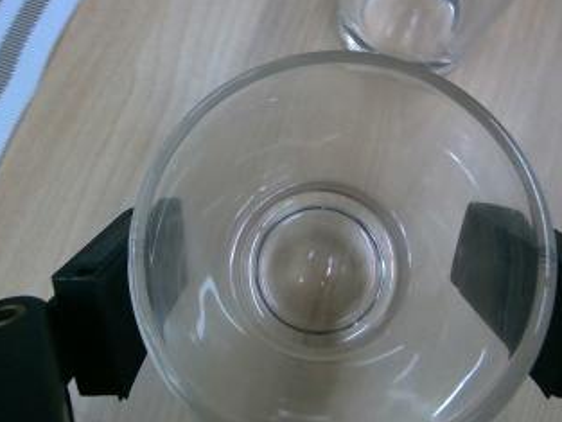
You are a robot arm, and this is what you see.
**Looking at this photo, what's the depth of pixel [367, 20]?**
I'd estimate 17.8 centimeters.

**Is pixel [94, 189] less than 40 centimeters out from the lens? True or false?**
true

**Need depth of pixel [227, 65] from the camera.**
Approximately 18.2 centimeters.

**depth of pixel [467, 40]**
I'd estimate 17.4 centimeters.

**Camera-to-pixel [110, 22] range?**
Estimated at 18.8 centimeters.

